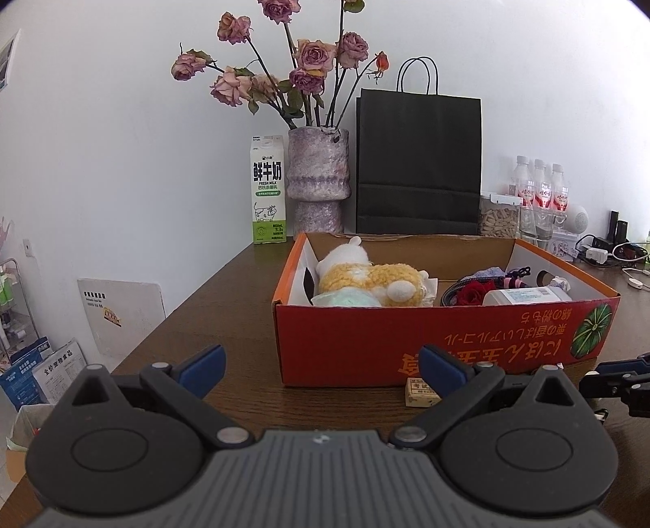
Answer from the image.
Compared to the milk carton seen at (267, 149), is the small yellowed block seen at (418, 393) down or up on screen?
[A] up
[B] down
B

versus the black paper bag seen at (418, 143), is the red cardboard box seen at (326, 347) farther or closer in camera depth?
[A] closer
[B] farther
A

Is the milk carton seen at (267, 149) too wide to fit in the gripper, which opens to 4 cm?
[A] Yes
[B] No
A

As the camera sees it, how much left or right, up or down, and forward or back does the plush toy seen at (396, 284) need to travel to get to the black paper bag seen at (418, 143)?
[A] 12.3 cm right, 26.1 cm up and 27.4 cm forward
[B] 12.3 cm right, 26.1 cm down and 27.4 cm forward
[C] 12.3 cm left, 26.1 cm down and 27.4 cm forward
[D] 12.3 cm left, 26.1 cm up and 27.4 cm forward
A

